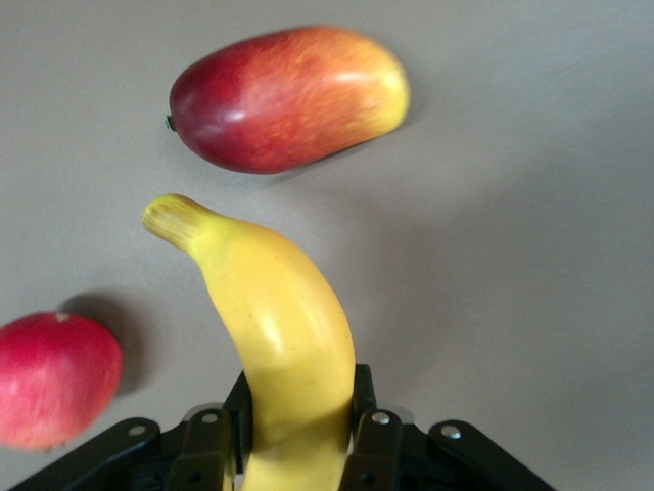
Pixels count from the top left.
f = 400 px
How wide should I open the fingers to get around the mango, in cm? 6.3
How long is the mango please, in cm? 11.6
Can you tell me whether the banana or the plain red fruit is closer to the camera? banana
